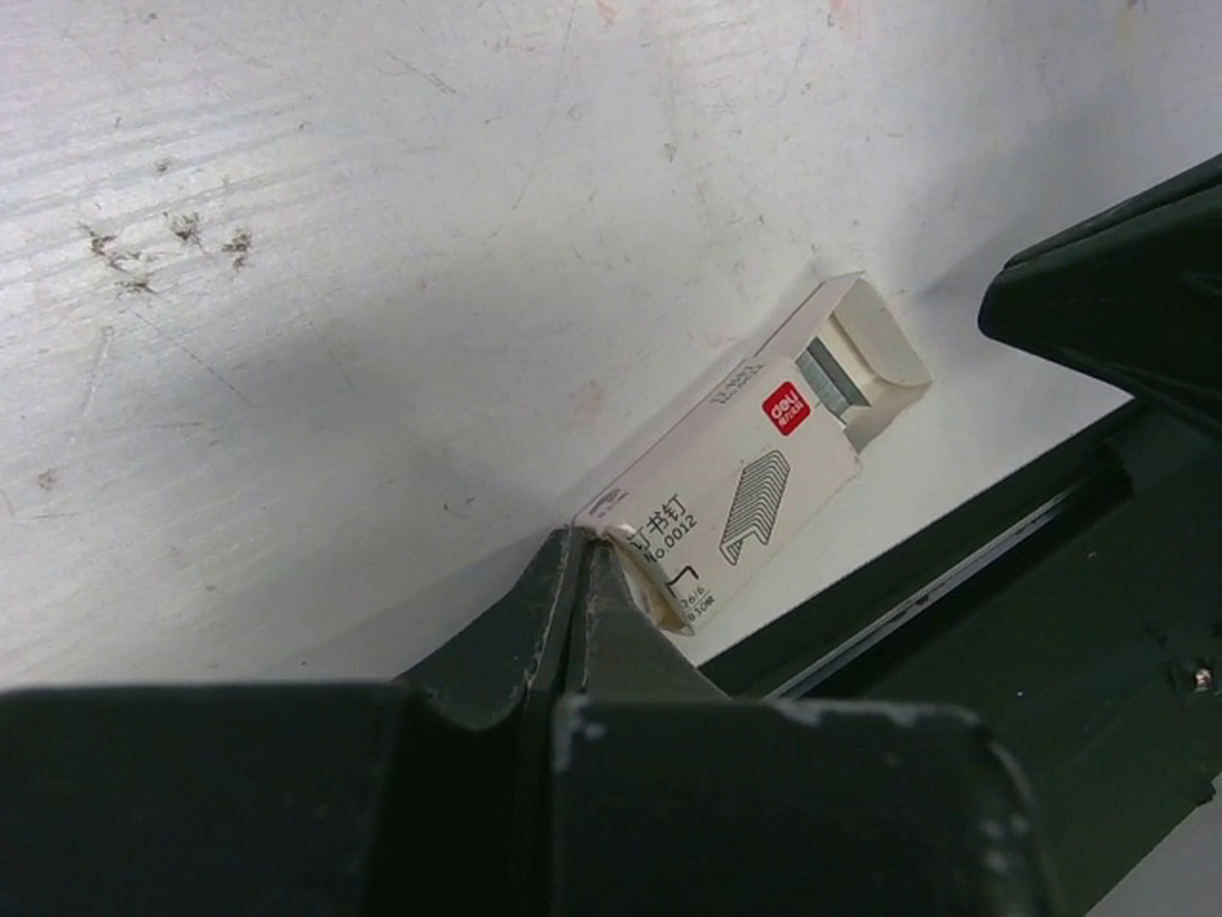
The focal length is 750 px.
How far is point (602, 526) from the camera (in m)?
0.141
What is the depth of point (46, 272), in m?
0.110
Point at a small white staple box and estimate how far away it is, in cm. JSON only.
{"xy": [707, 507], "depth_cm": 14.4}
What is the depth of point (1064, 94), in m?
0.190
